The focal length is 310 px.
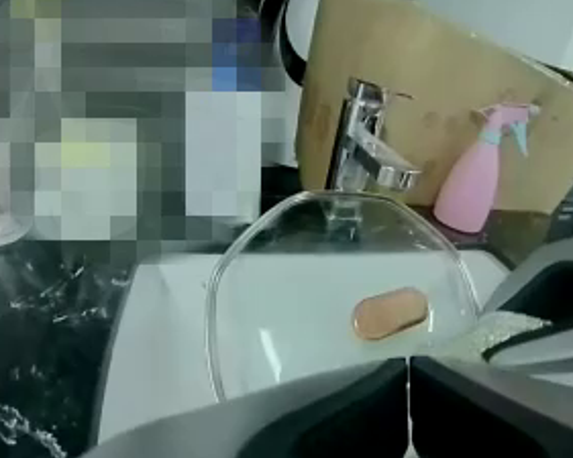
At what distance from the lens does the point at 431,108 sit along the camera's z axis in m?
0.362

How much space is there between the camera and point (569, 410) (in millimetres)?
46

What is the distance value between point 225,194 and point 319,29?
494mm

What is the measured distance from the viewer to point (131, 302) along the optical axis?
0.267 meters

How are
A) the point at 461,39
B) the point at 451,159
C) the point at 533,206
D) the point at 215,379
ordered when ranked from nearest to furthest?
the point at 215,379 < the point at 461,39 < the point at 451,159 < the point at 533,206

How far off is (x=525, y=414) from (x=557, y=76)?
0.523 meters

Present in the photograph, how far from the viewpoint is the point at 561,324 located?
0.135 metres

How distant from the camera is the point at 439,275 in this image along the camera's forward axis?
356 mm

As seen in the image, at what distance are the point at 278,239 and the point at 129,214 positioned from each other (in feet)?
0.506

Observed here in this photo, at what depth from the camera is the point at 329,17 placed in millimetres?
538

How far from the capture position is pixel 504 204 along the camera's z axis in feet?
1.583

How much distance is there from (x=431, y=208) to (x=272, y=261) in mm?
273

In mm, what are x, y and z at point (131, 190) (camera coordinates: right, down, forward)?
(-151, -35, 305)

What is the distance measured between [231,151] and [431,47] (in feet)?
0.875

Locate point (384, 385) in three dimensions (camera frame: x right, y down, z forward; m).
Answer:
(0.027, 0.048, 0.085)

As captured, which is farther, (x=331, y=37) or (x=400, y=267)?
(x=331, y=37)

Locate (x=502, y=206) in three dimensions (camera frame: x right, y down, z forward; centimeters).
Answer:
(40.4, -4.0, 48.5)

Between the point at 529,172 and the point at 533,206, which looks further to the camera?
the point at 533,206

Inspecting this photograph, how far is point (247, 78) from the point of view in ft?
0.955

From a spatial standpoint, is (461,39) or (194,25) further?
(194,25)

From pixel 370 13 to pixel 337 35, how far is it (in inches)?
4.91

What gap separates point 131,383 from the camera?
0.728ft

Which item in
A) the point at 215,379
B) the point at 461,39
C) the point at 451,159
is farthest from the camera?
the point at 451,159
